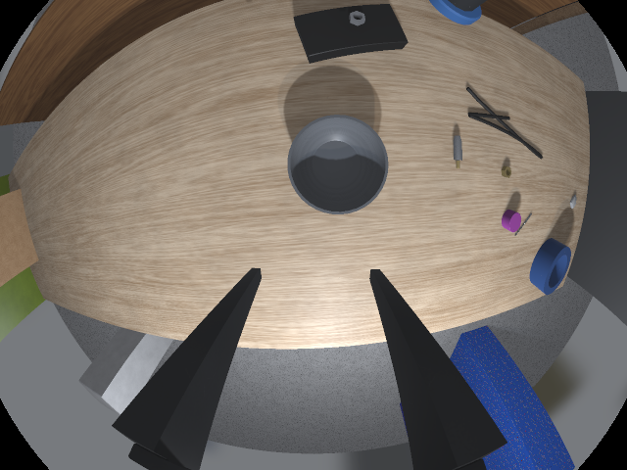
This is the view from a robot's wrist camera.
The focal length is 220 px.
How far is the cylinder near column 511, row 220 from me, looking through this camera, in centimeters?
roughly 23.8 cm

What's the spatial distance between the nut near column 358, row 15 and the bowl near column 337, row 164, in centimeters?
roughly 18.6 cm

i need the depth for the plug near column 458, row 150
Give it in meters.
roughly 0.219 m

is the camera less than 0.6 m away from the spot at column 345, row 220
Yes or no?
yes

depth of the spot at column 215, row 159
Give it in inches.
roughly 9.4 in

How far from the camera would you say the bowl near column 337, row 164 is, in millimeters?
roughly 238 mm

